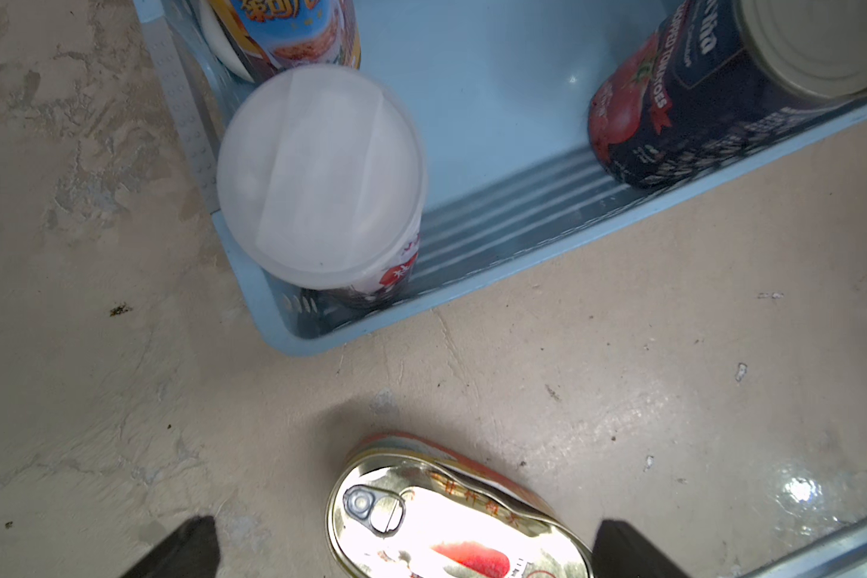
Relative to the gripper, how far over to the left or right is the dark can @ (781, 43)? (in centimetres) 13.0 centimetres right.
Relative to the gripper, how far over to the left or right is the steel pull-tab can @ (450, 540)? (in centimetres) 2.0 centimetres right.
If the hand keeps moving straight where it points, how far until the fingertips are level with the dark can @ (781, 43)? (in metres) Approximately 0.102 metres.
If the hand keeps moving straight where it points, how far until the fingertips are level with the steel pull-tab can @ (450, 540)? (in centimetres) Approximately 6.9 centimetres.
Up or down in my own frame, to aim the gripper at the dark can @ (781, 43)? Up.
